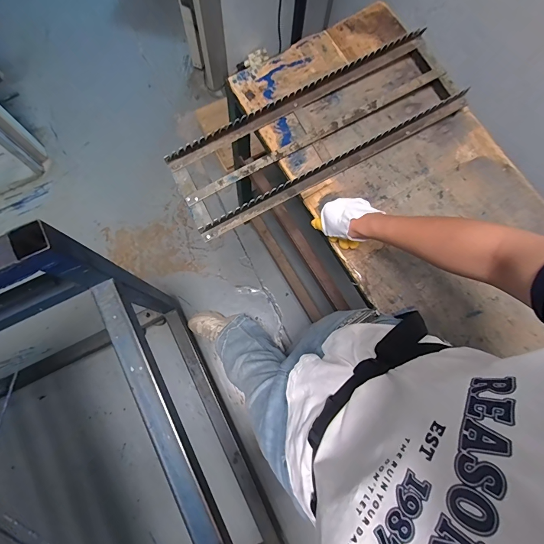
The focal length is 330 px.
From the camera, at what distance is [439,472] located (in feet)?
0.653

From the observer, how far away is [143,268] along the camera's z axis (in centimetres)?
135.6

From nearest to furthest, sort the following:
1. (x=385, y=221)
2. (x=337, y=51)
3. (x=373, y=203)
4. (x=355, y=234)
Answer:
(x=385, y=221) < (x=355, y=234) < (x=373, y=203) < (x=337, y=51)

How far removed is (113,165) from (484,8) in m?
1.411

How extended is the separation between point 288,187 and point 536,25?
810mm

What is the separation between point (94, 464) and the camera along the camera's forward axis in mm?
1178

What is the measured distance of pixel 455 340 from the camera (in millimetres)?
594

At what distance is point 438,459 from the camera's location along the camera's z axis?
202 millimetres

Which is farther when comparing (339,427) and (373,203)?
(373,203)

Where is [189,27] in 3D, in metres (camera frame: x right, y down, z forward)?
(-0.330, -0.976, 1.339)

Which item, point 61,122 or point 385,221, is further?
point 61,122

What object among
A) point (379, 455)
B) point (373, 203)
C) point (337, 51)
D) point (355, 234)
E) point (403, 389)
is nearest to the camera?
point (379, 455)

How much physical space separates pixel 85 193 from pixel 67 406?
0.875 m

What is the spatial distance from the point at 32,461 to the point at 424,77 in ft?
5.517

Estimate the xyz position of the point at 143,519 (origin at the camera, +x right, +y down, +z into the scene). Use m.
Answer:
(-0.449, 0.867, 1.146)

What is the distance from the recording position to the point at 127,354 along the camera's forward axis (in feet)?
2.097

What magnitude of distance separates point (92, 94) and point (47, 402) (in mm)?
1354

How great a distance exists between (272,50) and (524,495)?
1506 mm

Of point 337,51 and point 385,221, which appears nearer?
point 385,221

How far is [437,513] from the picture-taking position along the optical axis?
0.191 m

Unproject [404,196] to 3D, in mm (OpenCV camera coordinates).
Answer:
(253, -143, 647)

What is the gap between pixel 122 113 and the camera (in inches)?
59.82

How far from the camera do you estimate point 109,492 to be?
3.786 feet
